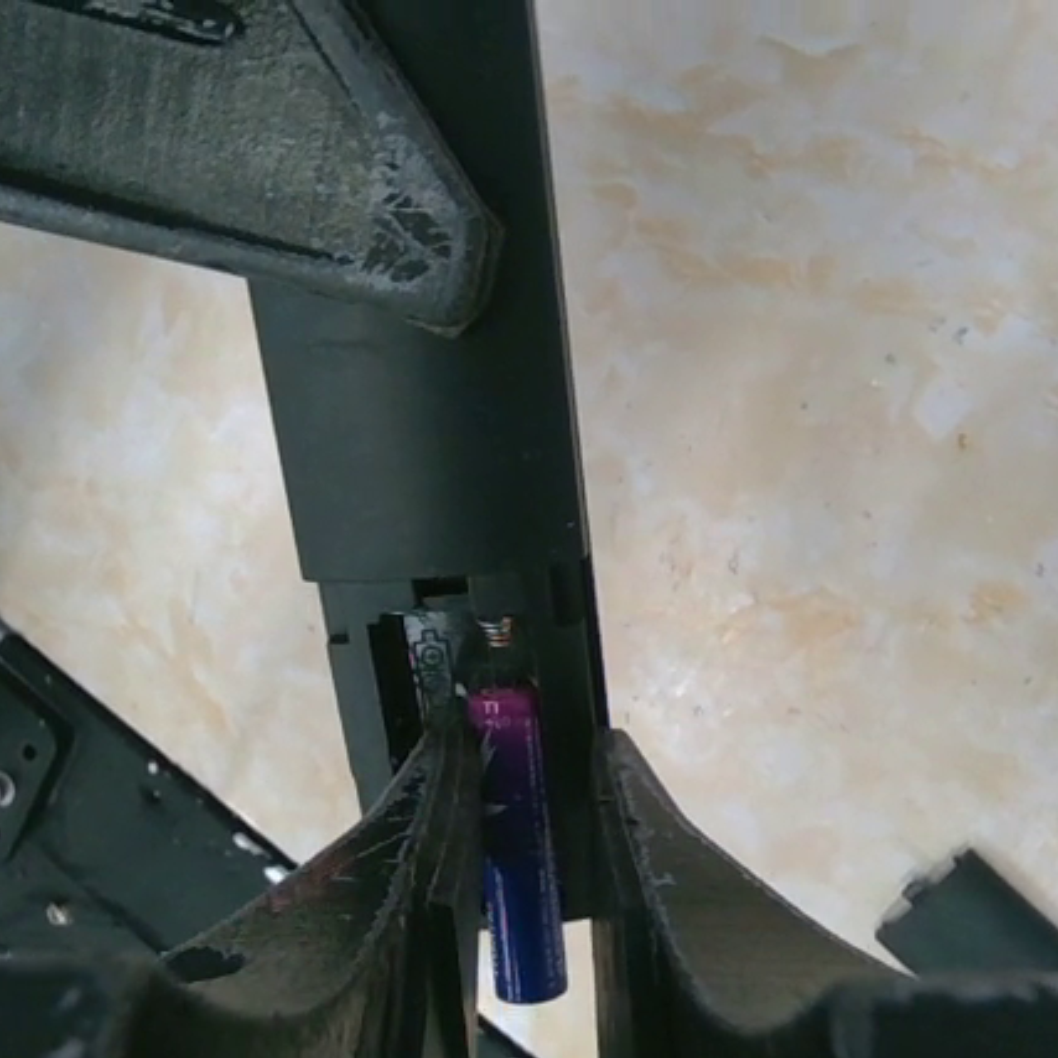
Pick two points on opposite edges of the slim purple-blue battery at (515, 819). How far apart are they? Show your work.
Real size ~ 4.2 cm
Opposite edges: (504, 686), (532, 1002)
Apparent size = sqrt((532 - 504)**2 + (1002 - 686)**2) = 317 px
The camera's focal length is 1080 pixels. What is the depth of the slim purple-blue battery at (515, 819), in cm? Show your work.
Depth = focal length * real size / apparent size = 1080 * 4.2 / 317 = 14.3 cm
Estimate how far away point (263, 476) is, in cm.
36.7
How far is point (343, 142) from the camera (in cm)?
11.1
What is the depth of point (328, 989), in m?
0.06
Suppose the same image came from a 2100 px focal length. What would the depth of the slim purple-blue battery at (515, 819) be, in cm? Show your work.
Depth = focal length * real size / apparent size = 2100 * 4.2 / 317 = 27.8 cm
